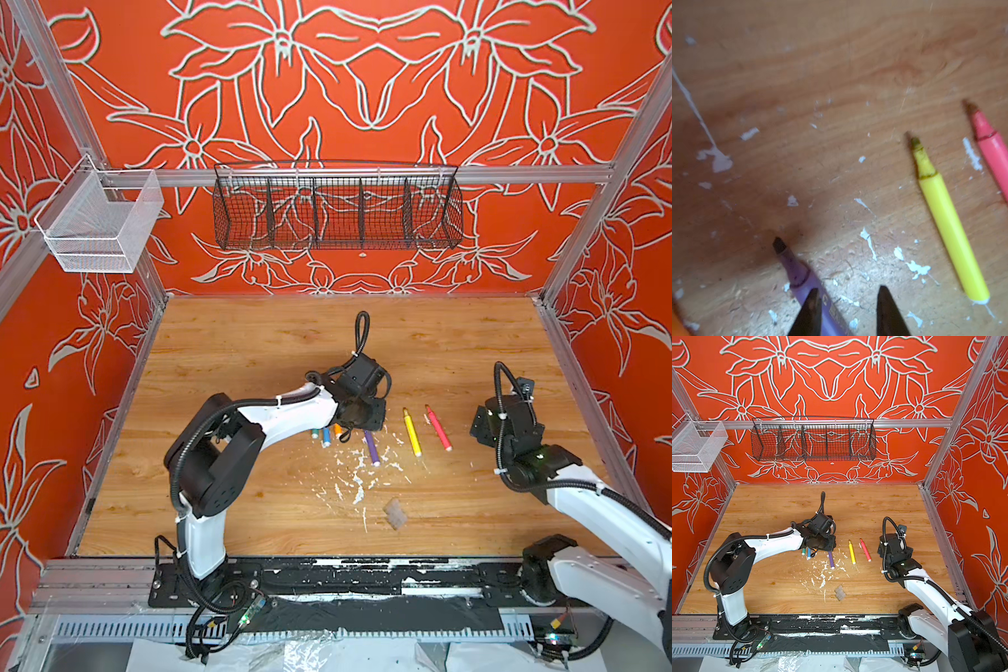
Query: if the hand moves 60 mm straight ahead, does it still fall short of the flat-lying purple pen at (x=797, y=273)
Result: no
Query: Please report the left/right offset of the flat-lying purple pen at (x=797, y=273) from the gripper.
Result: 25 mm left
